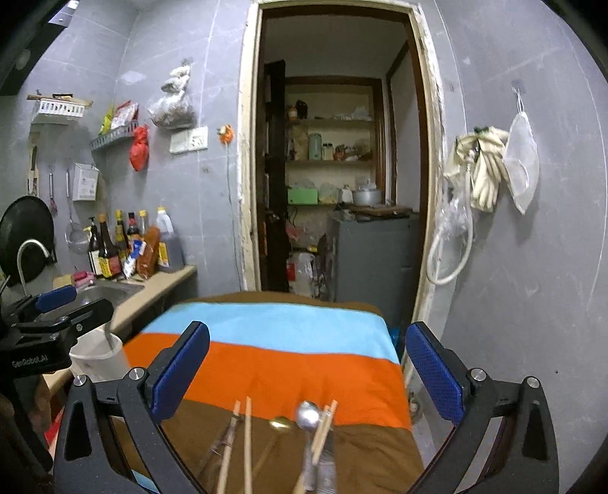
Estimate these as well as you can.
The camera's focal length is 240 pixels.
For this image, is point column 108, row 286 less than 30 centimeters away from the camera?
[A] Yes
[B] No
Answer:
B
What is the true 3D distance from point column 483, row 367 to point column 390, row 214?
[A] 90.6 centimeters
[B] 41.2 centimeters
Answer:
A
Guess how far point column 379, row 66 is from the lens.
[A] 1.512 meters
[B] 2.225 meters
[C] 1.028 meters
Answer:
A
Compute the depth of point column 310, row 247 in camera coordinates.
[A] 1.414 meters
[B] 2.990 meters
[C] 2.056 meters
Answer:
C
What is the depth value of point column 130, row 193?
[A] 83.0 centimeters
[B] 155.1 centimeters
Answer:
A
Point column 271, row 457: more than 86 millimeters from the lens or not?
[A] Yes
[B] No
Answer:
A
